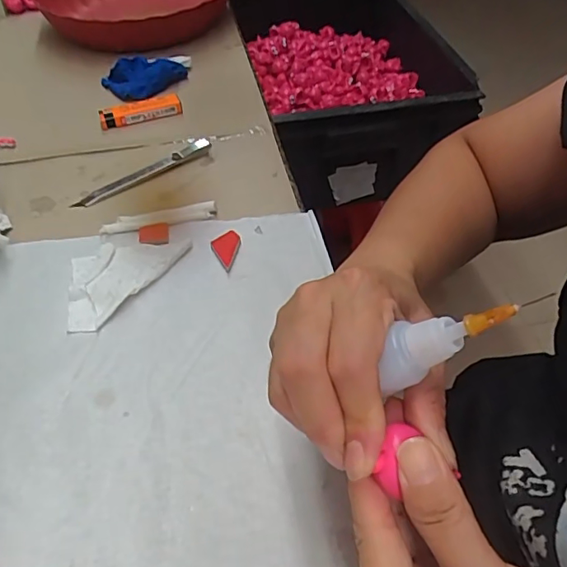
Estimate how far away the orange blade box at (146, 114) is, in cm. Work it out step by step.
Edge pixels: (99, 120), (181, 102)
True size ≈ 8.3 cm
Size in the image = √((181 - 99)² + (120 - 102)²) = 84 px
Focal length ≈ 530 px
Depth = focal length · true size / size in the image = 530 · 8.3 / 84 = 52.4 cm
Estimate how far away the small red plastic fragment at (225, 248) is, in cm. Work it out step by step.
Edge pixels: (211, 240), (230, 271)
True size ≈ 2.7 cm
Size in the image = √((230 - 211)² + (271 - 240)²) = 36 px
Depth = focal length · true size / size in the image = 530 · 2.7 / 36 = 39.8 cm
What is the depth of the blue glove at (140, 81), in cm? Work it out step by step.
Edge pixels: (102, 78), (186, 78)
True size ≈ 9.1 cm
Size in the image = 186 - 102 = 84 px
Depth = focal length · true size / size in the image = 530 · 9.1 / 84 = 57.4 cm
